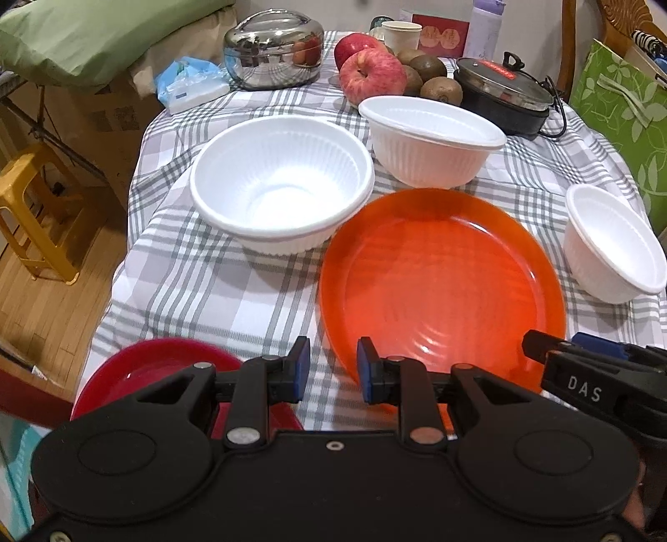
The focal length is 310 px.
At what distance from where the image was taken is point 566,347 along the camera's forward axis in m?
0.142

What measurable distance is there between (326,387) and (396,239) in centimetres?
12.8

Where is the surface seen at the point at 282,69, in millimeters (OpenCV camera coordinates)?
(-77, -288, 369)

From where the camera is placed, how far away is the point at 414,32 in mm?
413

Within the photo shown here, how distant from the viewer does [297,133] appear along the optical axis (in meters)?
0.245

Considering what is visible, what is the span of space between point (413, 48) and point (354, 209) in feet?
1.521

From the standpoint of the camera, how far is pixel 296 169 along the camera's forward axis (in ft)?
0.859

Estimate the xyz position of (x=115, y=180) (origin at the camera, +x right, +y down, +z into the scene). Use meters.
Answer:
(-0.601, -0.248, 0.661)

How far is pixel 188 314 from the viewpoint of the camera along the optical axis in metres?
0.212

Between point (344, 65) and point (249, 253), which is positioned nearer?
point (249, 253)

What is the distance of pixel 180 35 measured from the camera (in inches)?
15.66

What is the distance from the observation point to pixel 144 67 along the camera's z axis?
359 millimetres

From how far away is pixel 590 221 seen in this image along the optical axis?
0.234 meters

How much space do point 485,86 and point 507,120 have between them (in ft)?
0.183

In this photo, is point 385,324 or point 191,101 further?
point 191,101

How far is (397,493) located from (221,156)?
0.242m

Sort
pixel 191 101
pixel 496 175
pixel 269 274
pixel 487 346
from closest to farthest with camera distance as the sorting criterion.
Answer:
pixel 487 346
pixel 269 274
pixel 496 175
pixel 191 101

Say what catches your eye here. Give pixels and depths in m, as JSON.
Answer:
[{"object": "orange plate", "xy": [441, 284], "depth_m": 0.228}, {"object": "desk", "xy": [208, 284], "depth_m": 0.227}]
